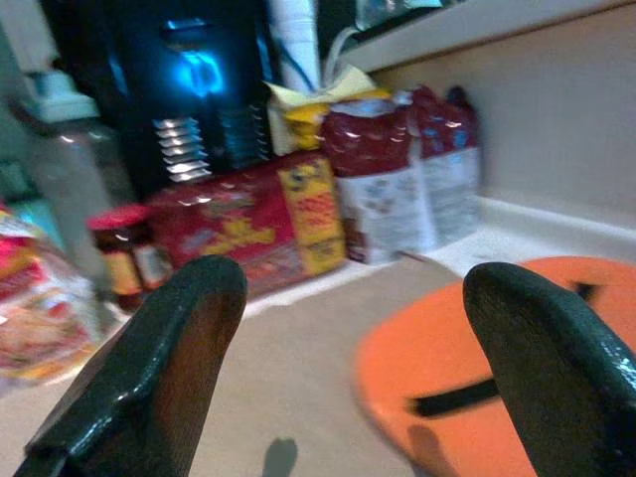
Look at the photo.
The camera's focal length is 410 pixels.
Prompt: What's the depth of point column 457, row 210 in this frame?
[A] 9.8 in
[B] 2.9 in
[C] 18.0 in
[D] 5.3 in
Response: C

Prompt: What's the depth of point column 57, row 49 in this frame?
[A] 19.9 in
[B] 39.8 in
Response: A

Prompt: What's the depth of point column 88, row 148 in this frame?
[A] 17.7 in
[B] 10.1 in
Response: A

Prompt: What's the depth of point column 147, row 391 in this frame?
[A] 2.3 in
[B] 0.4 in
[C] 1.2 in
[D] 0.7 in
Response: A

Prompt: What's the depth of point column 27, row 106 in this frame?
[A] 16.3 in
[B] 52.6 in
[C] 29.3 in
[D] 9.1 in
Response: A

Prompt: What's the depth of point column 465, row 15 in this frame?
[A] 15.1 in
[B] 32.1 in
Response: A

